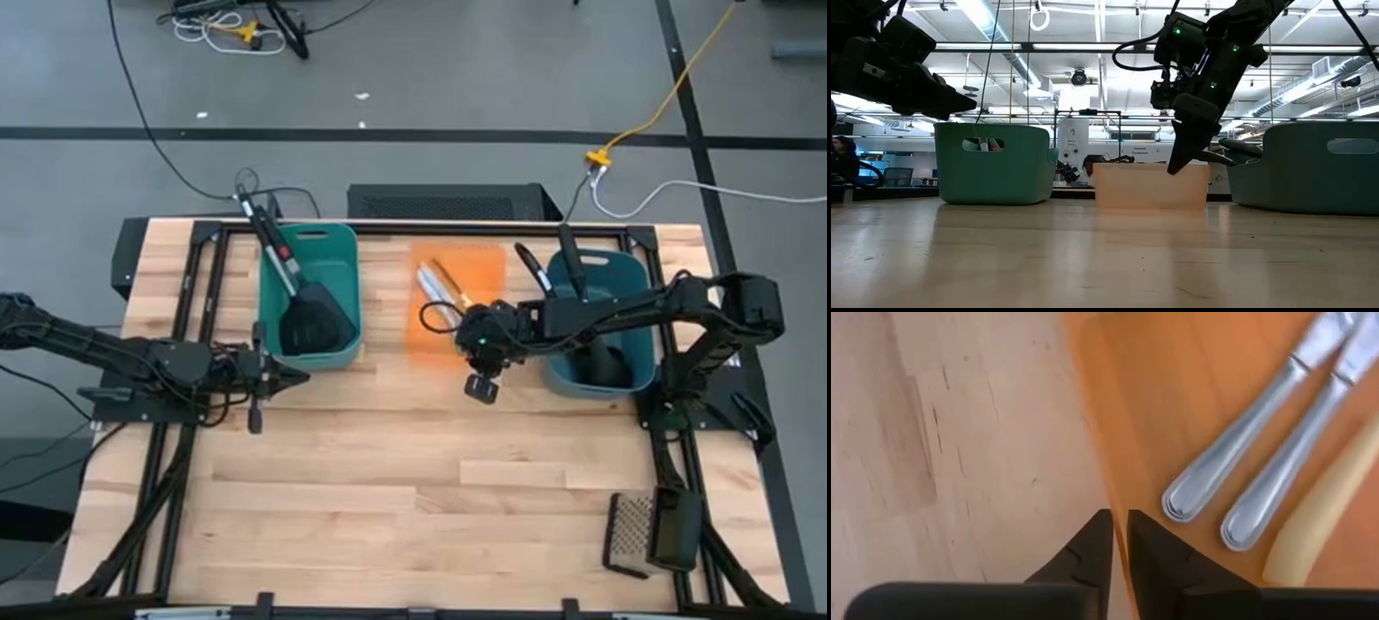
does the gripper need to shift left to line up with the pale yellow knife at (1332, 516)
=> No.
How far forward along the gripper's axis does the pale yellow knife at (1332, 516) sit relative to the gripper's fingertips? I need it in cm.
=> About 3.6 cm.
